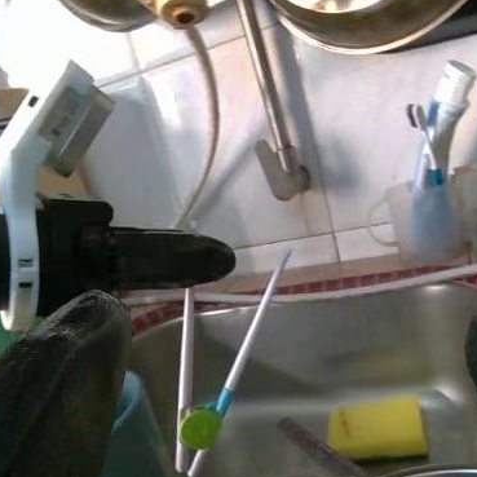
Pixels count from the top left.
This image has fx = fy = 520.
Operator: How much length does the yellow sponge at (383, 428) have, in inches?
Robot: Best guess, 3.7 inches.
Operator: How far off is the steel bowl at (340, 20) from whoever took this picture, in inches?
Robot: Estimated at 19.1 inches.
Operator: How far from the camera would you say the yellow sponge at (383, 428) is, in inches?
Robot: It's roughly 20.7 inches from the lens.
